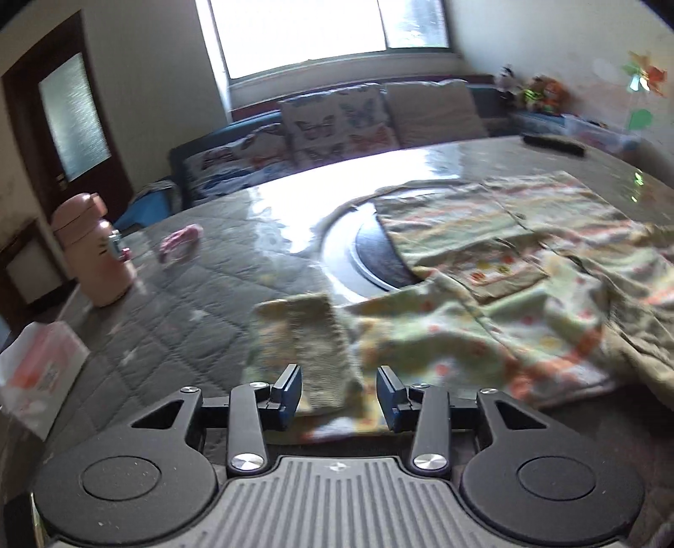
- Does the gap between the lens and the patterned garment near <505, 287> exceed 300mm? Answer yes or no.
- No
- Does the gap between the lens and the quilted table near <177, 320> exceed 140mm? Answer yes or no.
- Yes
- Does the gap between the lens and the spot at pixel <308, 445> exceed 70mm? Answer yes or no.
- Yes
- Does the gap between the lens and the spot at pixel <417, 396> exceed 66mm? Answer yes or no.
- Yes
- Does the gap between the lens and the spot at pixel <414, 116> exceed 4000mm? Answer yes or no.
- No
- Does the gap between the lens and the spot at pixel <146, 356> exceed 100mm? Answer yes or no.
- Yes
